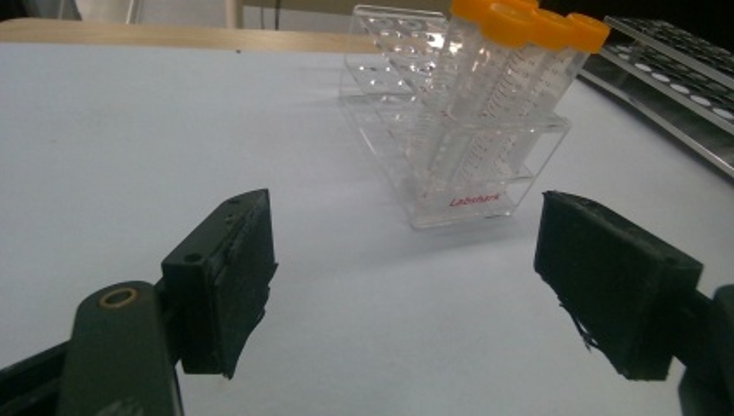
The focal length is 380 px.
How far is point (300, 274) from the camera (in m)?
0.187
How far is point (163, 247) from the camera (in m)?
0.182
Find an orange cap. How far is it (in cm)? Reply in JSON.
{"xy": [508, 21], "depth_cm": 15.5}
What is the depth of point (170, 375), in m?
0.049
